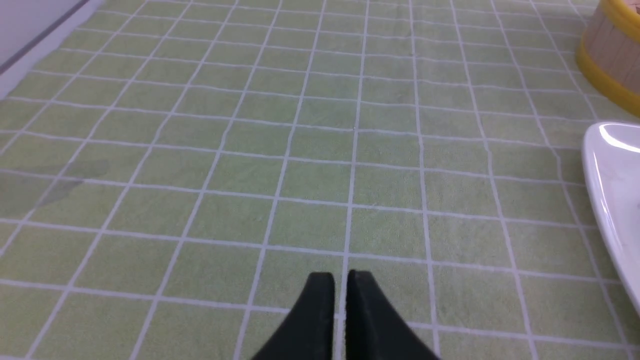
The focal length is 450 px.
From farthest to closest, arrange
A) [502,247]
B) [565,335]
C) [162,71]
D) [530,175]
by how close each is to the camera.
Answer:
[162,71] → [530,175] → [502,247] → [565,335]

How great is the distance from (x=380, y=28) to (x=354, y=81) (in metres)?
0.111

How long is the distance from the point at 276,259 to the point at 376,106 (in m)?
0.183

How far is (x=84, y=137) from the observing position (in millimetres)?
351

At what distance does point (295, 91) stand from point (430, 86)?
12.6 cm

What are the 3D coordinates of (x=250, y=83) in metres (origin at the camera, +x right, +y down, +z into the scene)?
(-0.066, -0.094, 0.415)

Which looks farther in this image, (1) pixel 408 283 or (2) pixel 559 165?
(2) pixel 559 165

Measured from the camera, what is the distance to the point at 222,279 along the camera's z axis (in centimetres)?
26.3

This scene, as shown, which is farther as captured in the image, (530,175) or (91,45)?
(91,45)

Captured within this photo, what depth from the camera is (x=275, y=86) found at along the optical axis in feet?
1.351

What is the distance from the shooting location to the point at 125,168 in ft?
1.078

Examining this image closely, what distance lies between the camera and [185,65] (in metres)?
0.432

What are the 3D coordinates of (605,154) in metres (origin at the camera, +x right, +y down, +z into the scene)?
(0.204, -0.023, 0.328)

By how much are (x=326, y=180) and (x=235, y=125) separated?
0.097 metres

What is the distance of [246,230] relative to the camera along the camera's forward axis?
0.290 metres

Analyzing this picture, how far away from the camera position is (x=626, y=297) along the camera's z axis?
0.261 metres

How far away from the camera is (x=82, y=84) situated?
1.327 feet

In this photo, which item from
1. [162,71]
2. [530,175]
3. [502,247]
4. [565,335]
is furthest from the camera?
[162,71]

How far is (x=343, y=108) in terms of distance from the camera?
39.1 cm

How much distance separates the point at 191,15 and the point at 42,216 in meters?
0.303

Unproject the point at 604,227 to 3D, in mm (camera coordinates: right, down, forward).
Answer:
(166, 25, 268)

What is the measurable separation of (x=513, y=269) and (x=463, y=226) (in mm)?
41
